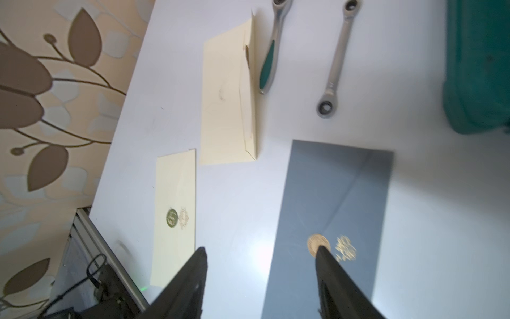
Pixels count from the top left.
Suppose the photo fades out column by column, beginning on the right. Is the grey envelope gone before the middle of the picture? yes
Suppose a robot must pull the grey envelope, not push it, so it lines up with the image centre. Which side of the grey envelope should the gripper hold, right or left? left
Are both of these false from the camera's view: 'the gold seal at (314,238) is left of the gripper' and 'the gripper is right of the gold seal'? yes
